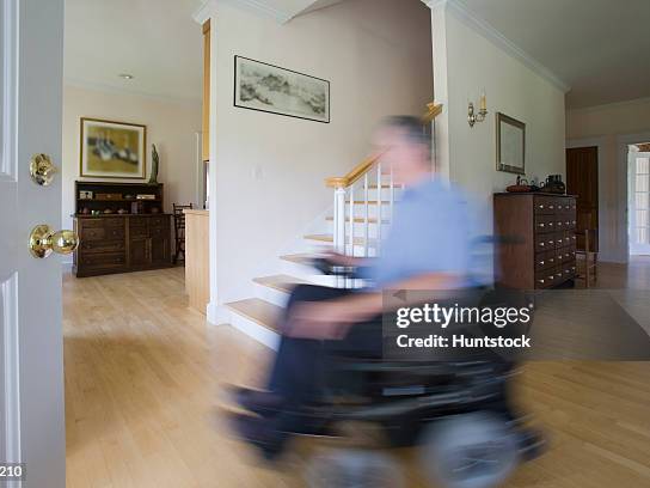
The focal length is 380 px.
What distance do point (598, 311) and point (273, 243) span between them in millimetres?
3175

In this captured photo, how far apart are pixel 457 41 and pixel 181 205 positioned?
5.10 m

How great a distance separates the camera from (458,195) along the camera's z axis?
4.21 feet

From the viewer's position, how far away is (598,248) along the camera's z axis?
7.12 m

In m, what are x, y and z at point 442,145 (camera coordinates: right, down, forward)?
(1.04, -0.87, 3.42)

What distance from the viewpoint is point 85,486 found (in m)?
1.30

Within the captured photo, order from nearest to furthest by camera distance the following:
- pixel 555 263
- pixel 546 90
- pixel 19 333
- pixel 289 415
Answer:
pixel 19 333, pixel 289 415, pixel 555 263, pixel 546 90

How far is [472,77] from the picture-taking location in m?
3.75

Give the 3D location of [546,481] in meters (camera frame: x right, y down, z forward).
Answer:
(0.76, 0.81, 1.33)

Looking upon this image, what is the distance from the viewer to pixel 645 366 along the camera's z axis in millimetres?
2350

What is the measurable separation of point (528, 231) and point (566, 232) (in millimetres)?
1174

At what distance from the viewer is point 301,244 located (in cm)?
378

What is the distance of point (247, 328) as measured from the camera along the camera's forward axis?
9.70 ft

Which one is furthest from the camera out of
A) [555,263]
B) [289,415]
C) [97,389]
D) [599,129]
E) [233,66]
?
[599,129]

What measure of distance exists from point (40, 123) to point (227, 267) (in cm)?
258

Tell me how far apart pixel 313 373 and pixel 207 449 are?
70cm

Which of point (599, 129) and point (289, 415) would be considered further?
point (599, 129)

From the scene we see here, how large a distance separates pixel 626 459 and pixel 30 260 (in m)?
1.97

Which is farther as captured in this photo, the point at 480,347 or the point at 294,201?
the point at 294,201

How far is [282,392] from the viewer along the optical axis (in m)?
1.18

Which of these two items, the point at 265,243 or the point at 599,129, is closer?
the point at 265,243

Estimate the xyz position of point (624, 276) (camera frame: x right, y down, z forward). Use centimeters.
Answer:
(416, 46, 545)

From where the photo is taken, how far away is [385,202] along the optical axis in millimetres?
3647
